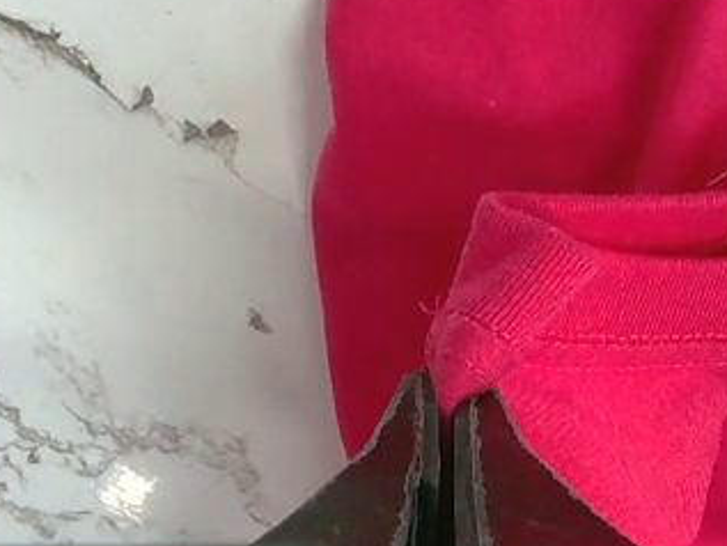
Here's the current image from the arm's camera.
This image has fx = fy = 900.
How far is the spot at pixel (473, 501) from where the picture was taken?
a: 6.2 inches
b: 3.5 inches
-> b
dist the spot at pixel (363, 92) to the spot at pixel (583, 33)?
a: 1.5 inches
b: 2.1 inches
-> b
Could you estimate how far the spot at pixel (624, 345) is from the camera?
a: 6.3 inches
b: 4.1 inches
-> a
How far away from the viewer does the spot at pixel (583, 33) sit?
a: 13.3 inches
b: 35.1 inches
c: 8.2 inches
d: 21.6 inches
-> c
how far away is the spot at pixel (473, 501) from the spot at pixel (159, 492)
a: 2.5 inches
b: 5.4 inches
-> b
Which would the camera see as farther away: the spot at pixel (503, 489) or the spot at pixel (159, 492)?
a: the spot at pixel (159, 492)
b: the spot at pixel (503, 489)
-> a
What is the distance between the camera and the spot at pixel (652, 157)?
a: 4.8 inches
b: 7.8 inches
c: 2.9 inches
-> b
